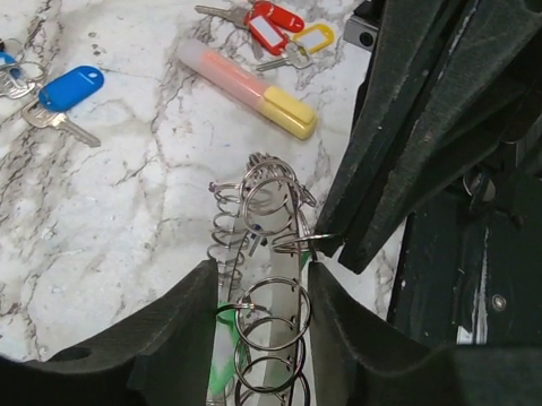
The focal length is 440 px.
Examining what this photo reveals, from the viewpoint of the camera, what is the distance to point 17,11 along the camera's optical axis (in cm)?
33.1

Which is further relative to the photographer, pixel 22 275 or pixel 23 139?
pixel 23 139

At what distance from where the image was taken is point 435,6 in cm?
10.8

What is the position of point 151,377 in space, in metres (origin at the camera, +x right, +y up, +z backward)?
(-0.020, -0.029, -0.073)

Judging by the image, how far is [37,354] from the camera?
230mm

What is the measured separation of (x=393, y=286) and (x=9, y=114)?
28.0cm

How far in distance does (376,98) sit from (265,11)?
1.026ft

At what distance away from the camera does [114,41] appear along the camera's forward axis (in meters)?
0.342

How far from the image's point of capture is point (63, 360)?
7.0 centimetres

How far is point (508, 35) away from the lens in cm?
10.3

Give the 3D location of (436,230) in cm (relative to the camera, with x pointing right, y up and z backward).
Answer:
(12.7, -2.1, -33.7)

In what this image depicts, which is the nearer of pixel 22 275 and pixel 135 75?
pixel 22 275

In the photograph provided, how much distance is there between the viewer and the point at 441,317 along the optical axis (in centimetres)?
30.2

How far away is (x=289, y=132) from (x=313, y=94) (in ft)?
0.163

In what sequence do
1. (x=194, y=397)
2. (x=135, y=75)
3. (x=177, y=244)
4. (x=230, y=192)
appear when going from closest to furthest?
1. (x=194, y=397)
2. (x=177, y=244)
3. (x=230, y=192)
4. (x=135, y=75)

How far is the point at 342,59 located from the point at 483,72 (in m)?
0.311

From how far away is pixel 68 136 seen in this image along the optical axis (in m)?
0.294

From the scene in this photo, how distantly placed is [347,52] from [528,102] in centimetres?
28.1

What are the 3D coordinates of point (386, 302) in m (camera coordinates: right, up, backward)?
(0.078, -0.067, -0.296)

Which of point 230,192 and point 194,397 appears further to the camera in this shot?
point 230,192

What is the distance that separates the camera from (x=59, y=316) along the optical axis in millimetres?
241

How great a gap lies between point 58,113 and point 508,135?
0.270 metres

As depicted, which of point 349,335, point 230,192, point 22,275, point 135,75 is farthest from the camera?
point 135,75
